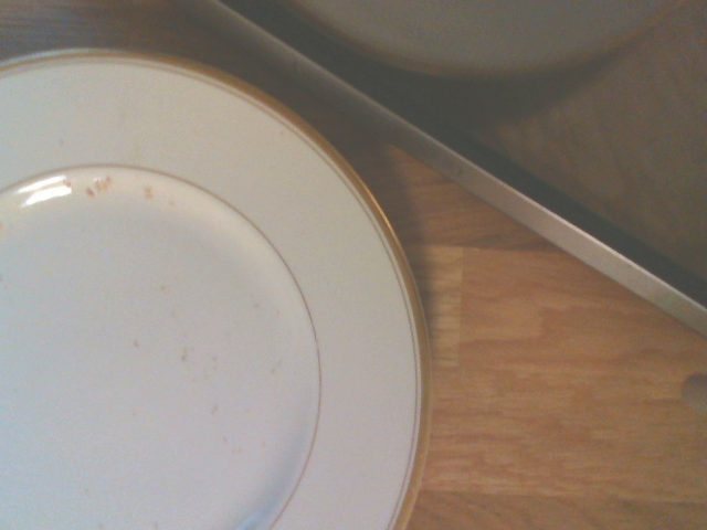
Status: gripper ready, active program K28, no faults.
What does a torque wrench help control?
How tightly a fastener is turned
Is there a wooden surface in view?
Yes, there is.
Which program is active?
The active program is K28.
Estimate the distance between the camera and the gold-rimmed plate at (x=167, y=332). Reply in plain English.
The distance between the camera and the gold-rimmed plate at (x=167, y=332) comes out to 27.0 cm.
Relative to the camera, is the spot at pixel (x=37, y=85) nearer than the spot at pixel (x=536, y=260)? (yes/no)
yes
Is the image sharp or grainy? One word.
Grainy
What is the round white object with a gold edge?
A plate
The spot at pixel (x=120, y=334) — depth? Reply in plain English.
The range from the camera to the spot at pixel (x=120, y=334) is 26.9 cm.
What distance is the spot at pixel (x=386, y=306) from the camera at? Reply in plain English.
The image puts the spot at pixel (x=386, y=306) at a depth of 26.1 cm.
